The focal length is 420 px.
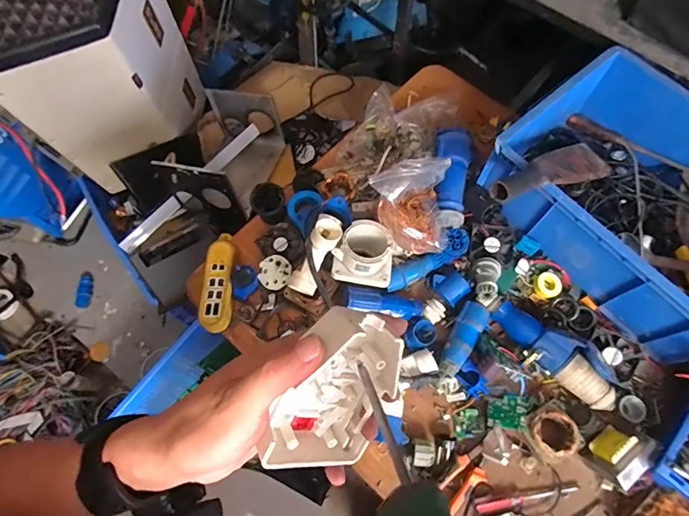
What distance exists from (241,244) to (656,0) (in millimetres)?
901

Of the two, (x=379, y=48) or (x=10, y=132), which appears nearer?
(x=10, y=132)

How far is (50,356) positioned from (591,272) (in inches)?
65.48

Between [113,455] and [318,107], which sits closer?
[113,455]

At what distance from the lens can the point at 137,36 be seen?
98.0 cm

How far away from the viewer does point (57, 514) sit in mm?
298

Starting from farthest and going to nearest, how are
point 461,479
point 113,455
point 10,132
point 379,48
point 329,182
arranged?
1. point 379,48
2. point 10,132
3. point 329,182
4. point 461,479
5. point 113,455

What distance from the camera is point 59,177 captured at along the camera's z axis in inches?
59.41

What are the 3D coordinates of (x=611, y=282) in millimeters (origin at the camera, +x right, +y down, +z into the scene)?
(507, 47, 806)

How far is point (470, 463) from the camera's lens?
0.71m

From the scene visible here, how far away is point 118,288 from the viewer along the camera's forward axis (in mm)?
1585

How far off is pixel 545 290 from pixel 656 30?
0.54m

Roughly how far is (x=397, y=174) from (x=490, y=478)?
0.54 m

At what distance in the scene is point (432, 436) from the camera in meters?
0.73

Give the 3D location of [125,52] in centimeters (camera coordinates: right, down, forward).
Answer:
(-48.3, -45.4, 93.7)

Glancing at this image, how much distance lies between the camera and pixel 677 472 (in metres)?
0.64

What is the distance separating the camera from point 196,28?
1557 millimetres

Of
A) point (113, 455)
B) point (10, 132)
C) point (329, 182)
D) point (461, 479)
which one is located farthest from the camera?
point (10, 132)

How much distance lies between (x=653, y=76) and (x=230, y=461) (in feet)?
3.38

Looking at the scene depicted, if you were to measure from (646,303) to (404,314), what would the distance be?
0.39 meters

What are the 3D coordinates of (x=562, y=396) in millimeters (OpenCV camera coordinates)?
(389, 247, 756)

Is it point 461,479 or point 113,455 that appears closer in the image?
point 113,455

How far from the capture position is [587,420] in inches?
27.81
